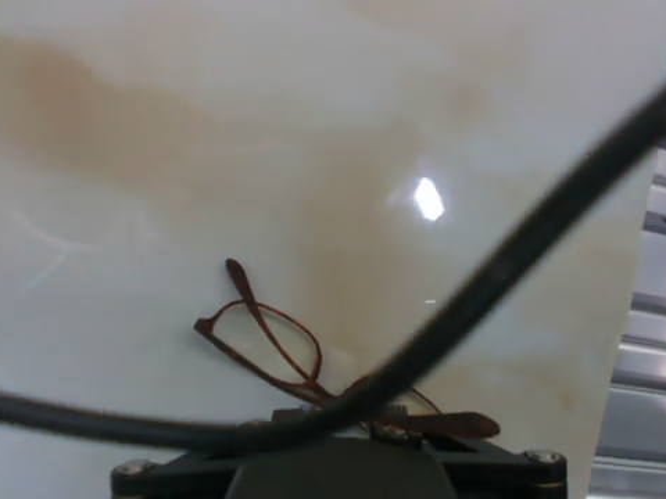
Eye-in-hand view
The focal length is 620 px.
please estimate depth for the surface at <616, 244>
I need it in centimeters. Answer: About 29.7 centimeters
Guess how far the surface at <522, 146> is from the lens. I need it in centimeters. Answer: About 28.0 centimeters
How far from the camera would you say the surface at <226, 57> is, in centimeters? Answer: About 24.8 centimeters
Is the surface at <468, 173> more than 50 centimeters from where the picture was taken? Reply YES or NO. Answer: NO
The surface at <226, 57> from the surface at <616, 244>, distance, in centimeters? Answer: About 19.8 centimeters
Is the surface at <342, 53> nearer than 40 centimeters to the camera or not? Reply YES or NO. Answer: YES
